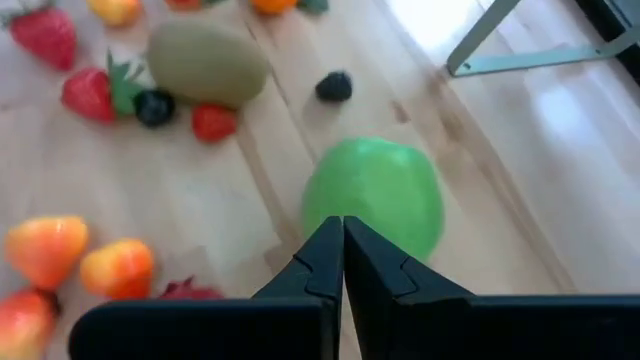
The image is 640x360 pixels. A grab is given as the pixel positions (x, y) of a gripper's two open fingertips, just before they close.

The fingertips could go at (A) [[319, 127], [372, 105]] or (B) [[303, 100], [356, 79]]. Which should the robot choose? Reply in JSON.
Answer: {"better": "B", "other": "slips"}

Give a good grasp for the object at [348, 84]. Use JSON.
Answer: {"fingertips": [[303, 79], [360, 106]]}

